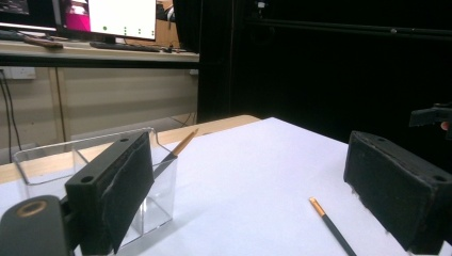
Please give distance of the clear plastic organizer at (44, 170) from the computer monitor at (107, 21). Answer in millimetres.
1704 millimeters

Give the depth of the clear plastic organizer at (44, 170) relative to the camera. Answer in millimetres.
208 millimeters

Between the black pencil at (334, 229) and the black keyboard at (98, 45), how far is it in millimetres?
1726 millimeters

